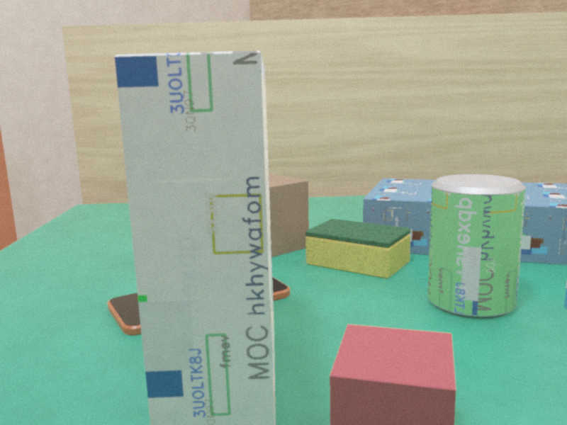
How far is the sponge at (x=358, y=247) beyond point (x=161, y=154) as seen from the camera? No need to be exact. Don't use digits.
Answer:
three hundred sixteen millimetres
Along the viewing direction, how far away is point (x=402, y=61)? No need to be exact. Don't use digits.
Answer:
nine hundred forty-three millimetres
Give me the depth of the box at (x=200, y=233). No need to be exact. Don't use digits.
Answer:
two hundred thirty-seven millimetres
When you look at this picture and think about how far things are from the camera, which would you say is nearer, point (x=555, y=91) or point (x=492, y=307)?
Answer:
point (x=492, y=307)
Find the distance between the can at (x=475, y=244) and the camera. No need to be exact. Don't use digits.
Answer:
four hundred twenty-four millimetres
